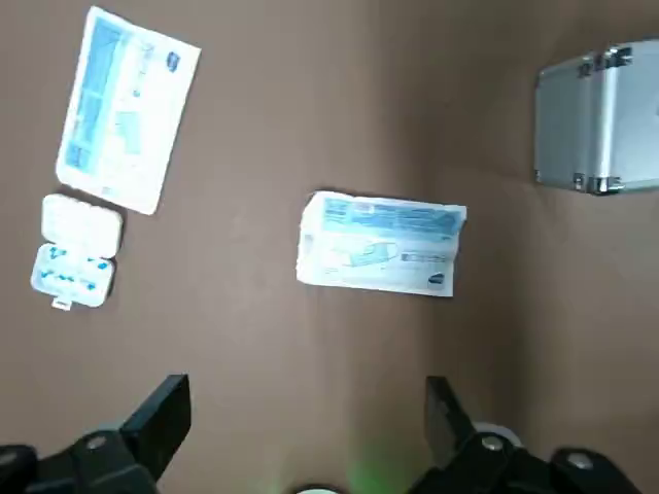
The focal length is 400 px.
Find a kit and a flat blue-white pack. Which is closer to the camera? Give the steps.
Kit: at (602, 130), depth ≈ 43.3 cm
Flat blue-white pack: at (382, 245), depth ≈ 60.1 cm
Depths: 43.3 < 60.1
Closer to the camera: kit
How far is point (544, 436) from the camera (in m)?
0.710
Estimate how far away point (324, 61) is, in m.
0.548
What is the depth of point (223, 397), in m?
0.680
